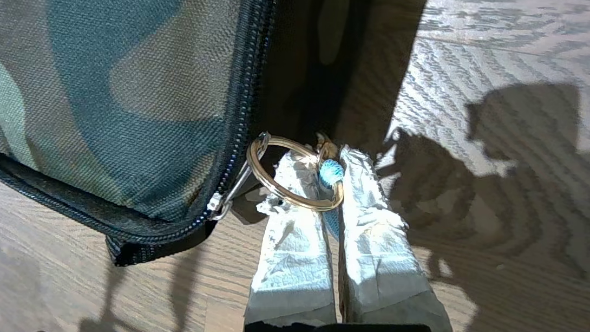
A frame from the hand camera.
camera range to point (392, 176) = 26.0 cm
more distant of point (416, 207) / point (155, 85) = Point (416, 207)
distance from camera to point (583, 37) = 20.4 cm
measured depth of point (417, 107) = 24.5 cm
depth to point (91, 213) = 14.2 cm
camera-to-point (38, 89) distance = 14.1 cm
